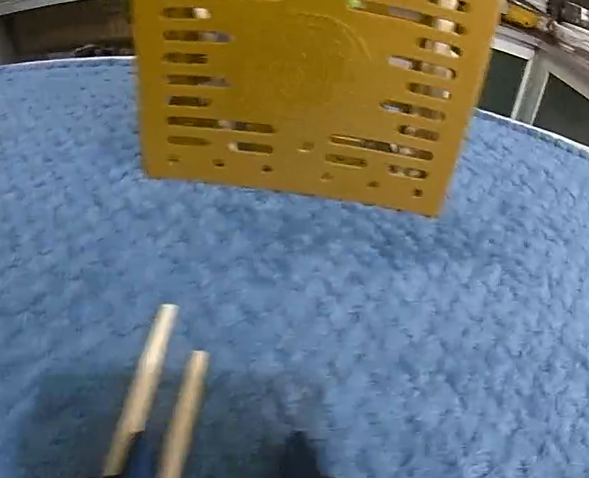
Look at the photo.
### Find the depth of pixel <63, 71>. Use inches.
I'd say 13.5 in.

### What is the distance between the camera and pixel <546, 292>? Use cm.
Roughly 19.6 cm from the viewpoint.

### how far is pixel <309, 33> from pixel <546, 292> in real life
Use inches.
I'd say 6.2 in.

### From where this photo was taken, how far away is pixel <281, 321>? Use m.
I'd say 0.157 m.

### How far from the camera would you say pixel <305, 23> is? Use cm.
It's 17.0 cm away.

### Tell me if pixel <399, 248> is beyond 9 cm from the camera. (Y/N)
Y.

